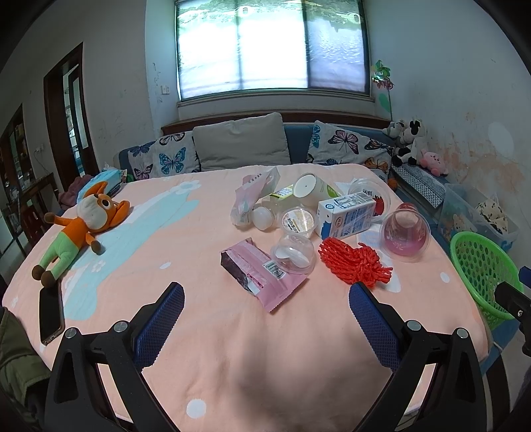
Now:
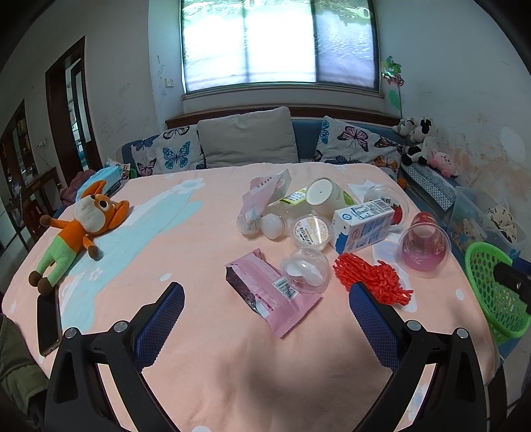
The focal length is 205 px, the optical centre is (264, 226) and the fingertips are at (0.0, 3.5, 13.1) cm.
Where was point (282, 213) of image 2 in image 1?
[271, 206]
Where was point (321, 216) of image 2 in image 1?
[307, 208]
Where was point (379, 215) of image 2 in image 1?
[360, 205]
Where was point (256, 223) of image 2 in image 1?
[248, 215]
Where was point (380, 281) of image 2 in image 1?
[360, 260]
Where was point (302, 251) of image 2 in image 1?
[289, 237]
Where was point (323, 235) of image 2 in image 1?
[309, 225]
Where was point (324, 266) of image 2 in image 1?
[310, 251]
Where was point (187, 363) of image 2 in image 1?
[186, 338]
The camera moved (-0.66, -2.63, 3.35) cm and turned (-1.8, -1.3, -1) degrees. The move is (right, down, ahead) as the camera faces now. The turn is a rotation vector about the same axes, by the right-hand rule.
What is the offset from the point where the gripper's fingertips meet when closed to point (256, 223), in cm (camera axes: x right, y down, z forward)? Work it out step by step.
Same point in image 1: (248, 215)
Lens distortion: small
With the camera's turn undone = (248, 215) rotated by (1.8, 1.3, 1) degrees = (253, 208)
Parallax in y = 208 − 223 = -15 px
Pixels from centre = 208 − 226 = -18 px
Depth = (focal length × move down − pixels from centre × move ahead) / parallax = (205 × (-2.63) − (-18) × 3.35) / (-15) = (-539.15 − (-60.3)) / (-15) = -478.85 / (-15) = 31.9 cm
Right of the camera ≈ -1.4 cm
Down from the camera ≈ -0.4 cm
Offset = (right, down, depth) − fingertips = (-1.4, -0.4, 31.9) − (0.0, 3.5, 13.1) = (-1.4, -3.9, 18.8) cm
Would closing now pinch that exact spot? no
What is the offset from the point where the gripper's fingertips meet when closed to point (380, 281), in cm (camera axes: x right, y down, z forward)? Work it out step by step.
Same point in image 1: (360, 260)
Lens distortion: too large to triangulate
Depth ≈ 20.6 cm
Right of the camera ≈ 13.5 cm
Down from the camera ≈ 6.5 cm
Offset = (right, down, depth) − fingertips = (13.5, 6.5, 20.6) − (0.0, 3.5, 13.1) = (13.5, 3.0, 7.5) cm
Would closing now pinch that exact spot? no
